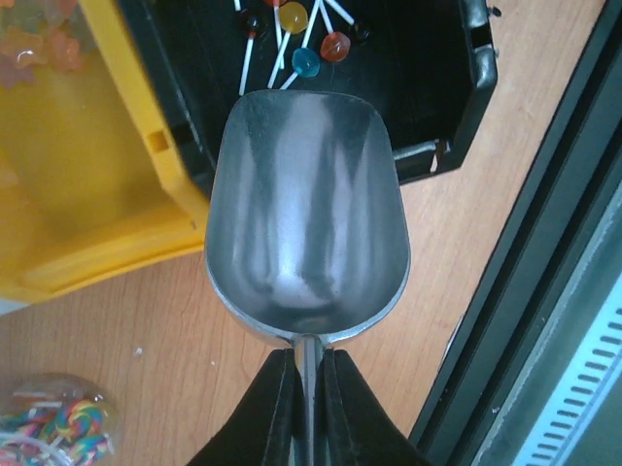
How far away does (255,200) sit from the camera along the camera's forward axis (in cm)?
12.4

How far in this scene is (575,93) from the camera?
217 mm

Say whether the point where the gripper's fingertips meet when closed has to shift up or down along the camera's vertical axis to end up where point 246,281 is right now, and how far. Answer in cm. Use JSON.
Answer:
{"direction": "up", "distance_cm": 2.1}

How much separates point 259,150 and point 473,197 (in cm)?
15.5

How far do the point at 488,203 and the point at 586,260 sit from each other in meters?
0.08

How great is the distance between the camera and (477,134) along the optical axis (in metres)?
0.22

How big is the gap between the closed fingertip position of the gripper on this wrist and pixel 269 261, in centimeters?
3.6

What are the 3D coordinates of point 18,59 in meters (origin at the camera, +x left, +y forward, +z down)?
(0.151, 0.197, -0.092)

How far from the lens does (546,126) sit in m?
0.22

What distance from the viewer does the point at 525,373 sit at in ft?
0.89

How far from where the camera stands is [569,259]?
0.811 feet

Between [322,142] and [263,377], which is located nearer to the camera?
[263,377]

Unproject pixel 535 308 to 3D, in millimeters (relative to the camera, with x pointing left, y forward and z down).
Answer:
(-156, 258, 50)

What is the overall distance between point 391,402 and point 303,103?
22.4cm

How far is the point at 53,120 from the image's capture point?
207 millimetres

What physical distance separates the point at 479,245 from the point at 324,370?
194 mm

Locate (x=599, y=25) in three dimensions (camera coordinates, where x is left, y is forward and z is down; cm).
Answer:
(-16.0, 20.7, -11.5)

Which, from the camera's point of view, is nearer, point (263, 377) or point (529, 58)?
point (263, 377)

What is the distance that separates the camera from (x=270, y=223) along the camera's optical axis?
122 millimetres

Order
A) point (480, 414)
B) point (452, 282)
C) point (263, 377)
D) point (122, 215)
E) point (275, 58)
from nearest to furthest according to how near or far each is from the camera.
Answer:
point (263, 377), point (275, 58), point (122, 215), point (452, 282), point (480, 414)

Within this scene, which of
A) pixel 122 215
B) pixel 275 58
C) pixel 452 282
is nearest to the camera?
pixel 275 58

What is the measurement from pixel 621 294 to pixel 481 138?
15.2 cm

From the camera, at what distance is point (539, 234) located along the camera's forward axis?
0.24m

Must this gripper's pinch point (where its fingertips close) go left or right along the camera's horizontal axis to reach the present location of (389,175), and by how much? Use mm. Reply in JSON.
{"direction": "right", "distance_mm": 26}

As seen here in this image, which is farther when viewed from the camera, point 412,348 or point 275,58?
point 412,348

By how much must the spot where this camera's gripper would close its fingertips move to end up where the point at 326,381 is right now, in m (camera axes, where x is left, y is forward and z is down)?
(-0.003, -0.021, -0.006)

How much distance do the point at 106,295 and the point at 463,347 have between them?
9.49 inches
